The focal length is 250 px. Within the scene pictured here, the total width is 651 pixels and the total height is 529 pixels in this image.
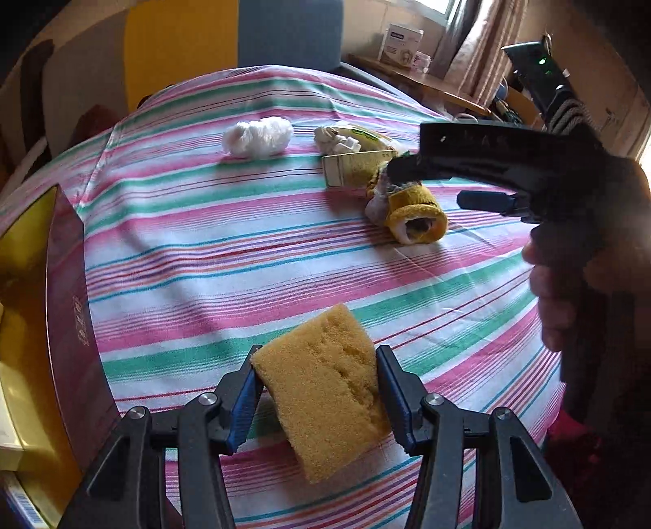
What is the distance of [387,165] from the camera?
0.174 m

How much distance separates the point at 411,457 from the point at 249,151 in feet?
0.919

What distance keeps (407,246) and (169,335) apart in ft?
0.627

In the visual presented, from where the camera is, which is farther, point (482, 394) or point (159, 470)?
point (482, 394)

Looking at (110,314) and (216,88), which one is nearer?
(110,314)

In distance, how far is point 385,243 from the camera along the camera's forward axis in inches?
7.83

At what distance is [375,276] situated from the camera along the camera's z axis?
0.588ft

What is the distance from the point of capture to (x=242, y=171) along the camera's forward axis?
21.9cm

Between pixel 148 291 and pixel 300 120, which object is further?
pixel 300 120

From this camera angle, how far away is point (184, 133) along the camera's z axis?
245 mm

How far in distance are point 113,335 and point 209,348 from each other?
0.234ft

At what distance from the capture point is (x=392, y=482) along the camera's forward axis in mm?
106

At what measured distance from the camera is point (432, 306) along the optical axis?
0.174m

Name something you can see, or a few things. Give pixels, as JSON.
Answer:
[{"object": "window", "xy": [447, 5]}]

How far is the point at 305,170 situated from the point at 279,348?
194 millimetres

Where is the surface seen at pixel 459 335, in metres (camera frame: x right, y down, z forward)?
(0.105, 0.039, 0.164)

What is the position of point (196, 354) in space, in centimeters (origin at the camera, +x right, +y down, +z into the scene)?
(-7.1, 4.0, 12.7)

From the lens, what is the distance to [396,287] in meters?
0.177
